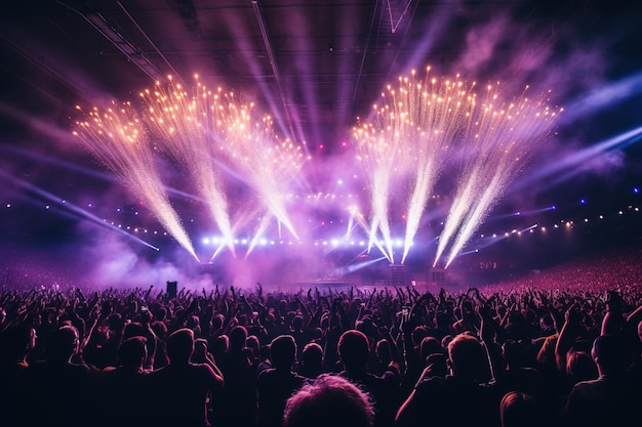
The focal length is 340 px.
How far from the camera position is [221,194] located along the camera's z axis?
24516mm

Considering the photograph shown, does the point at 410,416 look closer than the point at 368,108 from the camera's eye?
Yes

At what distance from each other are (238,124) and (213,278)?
12.0 meters

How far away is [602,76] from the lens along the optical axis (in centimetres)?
1365

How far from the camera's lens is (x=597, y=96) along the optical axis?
579 inches

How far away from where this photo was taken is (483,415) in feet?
7.02

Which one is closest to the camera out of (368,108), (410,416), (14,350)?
(410,416)

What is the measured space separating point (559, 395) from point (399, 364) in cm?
142

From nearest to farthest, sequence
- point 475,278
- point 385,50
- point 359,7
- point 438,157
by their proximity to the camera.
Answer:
1. point 359,7
2. point 385,50
3. point 438,157
4. point 475,278

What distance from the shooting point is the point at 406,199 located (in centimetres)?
2542

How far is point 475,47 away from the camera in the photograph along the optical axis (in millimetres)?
12633

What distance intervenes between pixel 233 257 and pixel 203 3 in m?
18.9

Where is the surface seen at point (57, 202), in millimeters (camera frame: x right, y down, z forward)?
(-14677, -629, 19188)

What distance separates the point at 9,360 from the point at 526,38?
15319mm

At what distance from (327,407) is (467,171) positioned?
22.9 meters

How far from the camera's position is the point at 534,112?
16844mm

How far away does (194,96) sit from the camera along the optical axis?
54.4ft

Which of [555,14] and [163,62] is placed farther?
[163,62]

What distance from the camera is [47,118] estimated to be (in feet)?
53.7

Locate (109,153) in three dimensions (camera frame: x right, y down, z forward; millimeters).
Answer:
(-11623, -3321, 18875)

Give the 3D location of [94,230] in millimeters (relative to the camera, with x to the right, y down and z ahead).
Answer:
(-14138, 1090, 21500)

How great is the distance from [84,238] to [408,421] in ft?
79.5
